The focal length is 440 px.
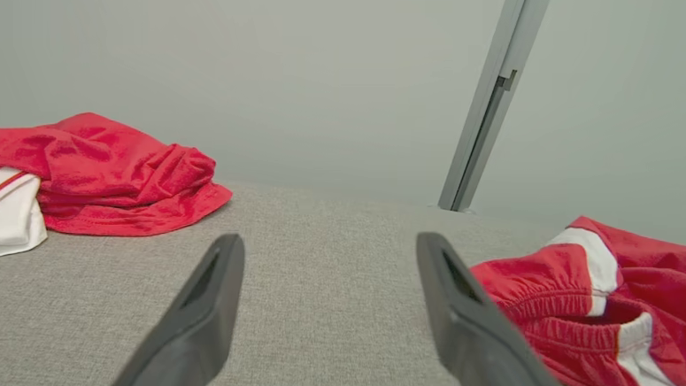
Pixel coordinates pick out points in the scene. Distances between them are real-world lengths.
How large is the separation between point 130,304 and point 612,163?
2.714 feet

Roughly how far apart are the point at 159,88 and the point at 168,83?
17 millimetres

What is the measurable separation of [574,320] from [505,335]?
0.24 metres

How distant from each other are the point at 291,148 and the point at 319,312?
47.7 centimetres

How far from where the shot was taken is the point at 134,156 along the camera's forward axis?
0.40 meters

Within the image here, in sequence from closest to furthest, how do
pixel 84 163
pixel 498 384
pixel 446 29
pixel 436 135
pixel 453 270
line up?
pixel 498 384 < pixel 453 270 < pixel 84 163 < pixel 446 29 < pixel 436 135

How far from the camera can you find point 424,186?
79.6 cm

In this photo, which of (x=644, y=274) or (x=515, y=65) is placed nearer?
(x=644, y=274)

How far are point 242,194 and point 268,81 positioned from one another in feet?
0.99

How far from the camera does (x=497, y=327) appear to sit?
7.7cm

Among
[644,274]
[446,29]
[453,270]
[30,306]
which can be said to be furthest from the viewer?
[446,29]

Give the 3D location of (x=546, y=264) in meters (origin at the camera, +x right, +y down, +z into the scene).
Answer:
(0.131, 0.046, 0.285)

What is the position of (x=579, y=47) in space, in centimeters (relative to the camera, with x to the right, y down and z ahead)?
(38.1, -23.5, 70.3)

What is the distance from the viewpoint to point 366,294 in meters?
0.32

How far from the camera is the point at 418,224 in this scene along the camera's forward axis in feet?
1.48

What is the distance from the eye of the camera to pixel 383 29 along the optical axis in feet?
2.18

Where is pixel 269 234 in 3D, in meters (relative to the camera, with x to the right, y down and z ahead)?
(-0.062, 0.035, 0.373)

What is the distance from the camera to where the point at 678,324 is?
0.28 m

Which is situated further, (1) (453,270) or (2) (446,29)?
(2) (446,29)

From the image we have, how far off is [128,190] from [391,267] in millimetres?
222

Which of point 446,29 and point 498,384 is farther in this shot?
point 446,29

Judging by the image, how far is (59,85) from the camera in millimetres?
657

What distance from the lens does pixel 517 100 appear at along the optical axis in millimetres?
741
